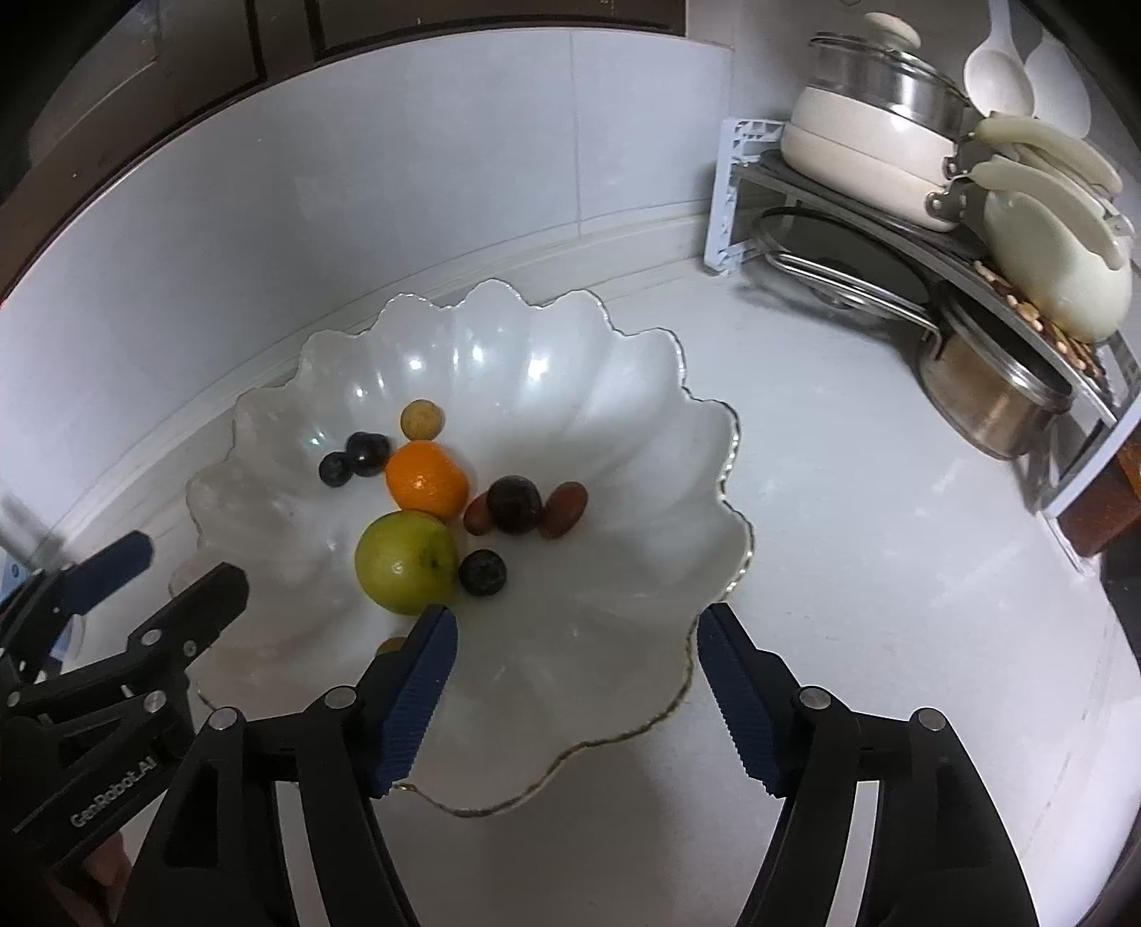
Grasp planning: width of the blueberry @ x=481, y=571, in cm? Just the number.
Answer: 2.2
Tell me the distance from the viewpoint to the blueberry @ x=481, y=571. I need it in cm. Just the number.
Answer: 19.8
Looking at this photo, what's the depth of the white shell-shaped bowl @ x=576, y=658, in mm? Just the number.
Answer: 180
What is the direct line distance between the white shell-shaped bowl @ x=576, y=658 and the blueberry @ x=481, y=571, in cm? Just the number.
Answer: 5.9
